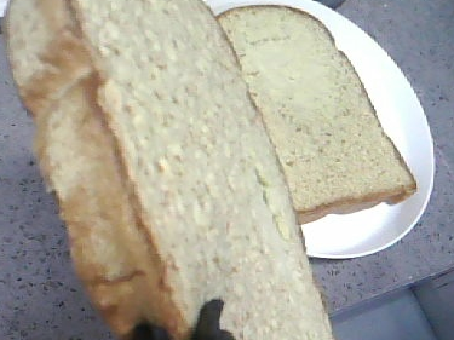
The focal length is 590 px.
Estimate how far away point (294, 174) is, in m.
0.327
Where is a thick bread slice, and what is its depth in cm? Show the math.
Location: (342, 162)
Endpoints: (279, 6), (360, 208)
Size in pixels = sqrt((360 - 279)**2 + (208 - 6)**2) = 218 px
Real size ~ 13.7 cm
Depth = focal length * real size / size in pixels = 590 * 13.7 / 218 = 37.1 cm
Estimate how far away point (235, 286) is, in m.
0.144
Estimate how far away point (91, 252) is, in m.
0.118
